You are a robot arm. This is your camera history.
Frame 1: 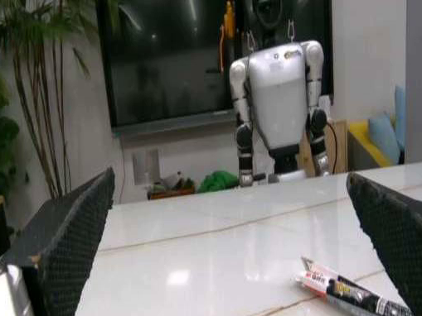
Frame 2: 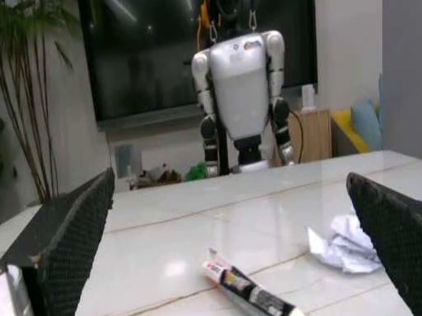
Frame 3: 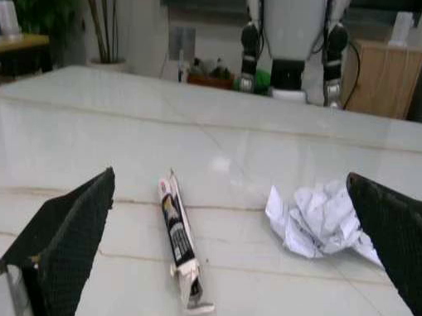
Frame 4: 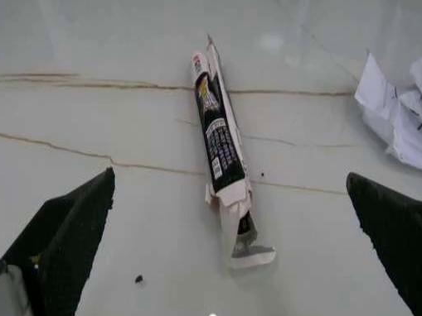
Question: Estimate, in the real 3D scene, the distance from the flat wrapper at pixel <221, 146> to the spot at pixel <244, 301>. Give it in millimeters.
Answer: 83 mm

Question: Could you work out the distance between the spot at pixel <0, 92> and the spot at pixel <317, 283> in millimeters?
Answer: 377 mm

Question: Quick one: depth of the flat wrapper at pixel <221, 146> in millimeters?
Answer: 201 mm

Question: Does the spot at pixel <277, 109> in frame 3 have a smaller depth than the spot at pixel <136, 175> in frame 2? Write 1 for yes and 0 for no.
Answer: 1

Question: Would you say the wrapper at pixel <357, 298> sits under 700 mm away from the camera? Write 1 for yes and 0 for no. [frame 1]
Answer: 1

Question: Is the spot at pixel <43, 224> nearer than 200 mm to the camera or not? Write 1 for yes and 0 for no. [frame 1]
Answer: 1

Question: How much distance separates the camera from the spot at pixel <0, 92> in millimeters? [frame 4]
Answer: 318 mm

